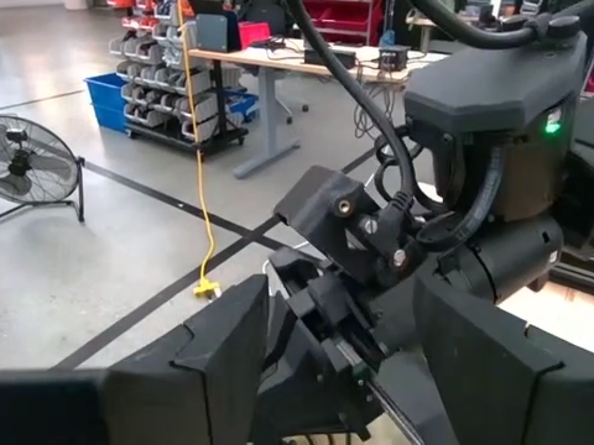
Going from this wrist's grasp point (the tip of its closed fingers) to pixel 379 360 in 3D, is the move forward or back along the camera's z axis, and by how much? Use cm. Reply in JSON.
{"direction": "forward", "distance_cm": 5.8}

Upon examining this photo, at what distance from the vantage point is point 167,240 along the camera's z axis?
215.0 cm

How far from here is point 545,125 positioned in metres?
0.16

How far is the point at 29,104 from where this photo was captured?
13.220 feet

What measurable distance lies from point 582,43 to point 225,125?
329.6 cm

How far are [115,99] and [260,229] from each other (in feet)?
6.89

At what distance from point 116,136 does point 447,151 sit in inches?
147.44

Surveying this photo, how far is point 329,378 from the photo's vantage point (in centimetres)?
17.0

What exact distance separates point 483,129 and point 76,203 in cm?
265.8

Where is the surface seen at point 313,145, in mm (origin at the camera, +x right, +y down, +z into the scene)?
(143, -650, 3378)

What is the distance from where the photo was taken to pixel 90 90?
3499 millimetres

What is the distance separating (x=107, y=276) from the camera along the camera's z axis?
6.195ft

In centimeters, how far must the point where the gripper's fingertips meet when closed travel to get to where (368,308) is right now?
7.3

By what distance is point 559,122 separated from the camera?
163mm

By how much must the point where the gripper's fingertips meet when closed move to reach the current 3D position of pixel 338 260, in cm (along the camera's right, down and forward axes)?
(0.5, -0.4, 6.2)

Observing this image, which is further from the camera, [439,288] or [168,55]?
[168,55]

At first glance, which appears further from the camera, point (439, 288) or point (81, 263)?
point (81, 263)

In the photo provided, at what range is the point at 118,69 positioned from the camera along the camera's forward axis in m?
3.37

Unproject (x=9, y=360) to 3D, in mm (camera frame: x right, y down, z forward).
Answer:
(-1047, 503, 1469)

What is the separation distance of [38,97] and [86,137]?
1.14 metres

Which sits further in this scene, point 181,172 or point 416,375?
point 181,172

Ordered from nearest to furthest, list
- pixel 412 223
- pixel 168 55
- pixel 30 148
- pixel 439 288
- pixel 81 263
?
pixel 439 288 → pixel 412 223 → pixel 81 263 → pixel 30 148 → pixel 168 55

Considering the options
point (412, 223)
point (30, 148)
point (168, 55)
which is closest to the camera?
point (412, 223)

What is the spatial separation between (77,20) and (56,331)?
6.88 metres

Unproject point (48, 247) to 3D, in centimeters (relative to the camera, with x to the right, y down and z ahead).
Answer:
(-127.5, 13.1, 208.1)

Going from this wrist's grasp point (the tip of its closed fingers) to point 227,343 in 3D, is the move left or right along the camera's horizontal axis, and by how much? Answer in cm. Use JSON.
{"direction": "left", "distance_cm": 2.5}

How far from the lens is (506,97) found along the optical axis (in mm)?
153
